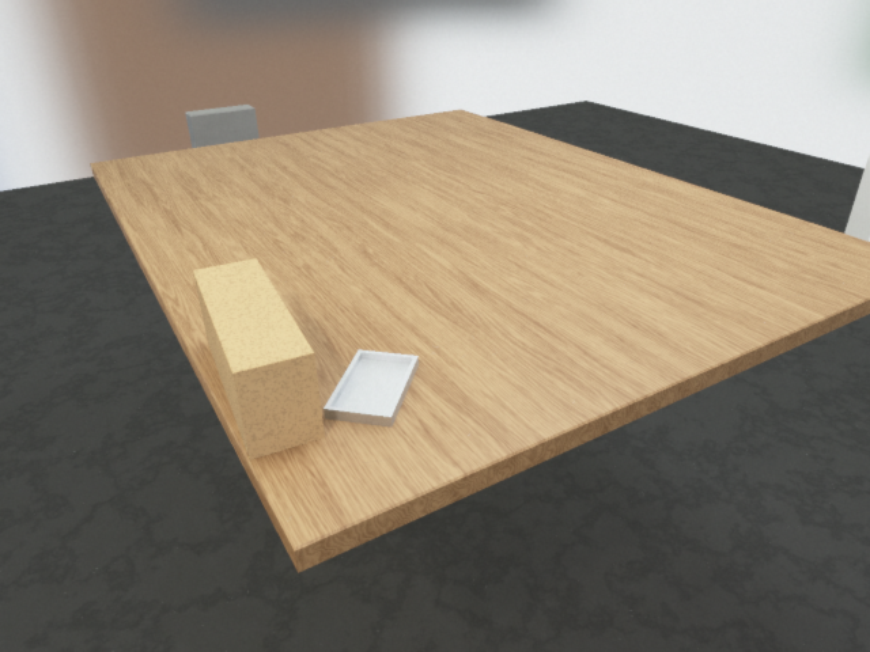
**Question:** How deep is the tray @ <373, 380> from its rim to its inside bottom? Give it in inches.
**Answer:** 0.3

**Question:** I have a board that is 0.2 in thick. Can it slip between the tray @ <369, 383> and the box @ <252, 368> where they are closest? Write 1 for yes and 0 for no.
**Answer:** 1

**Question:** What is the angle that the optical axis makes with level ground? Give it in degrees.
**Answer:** 30

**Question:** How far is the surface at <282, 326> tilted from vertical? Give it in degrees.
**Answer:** 90

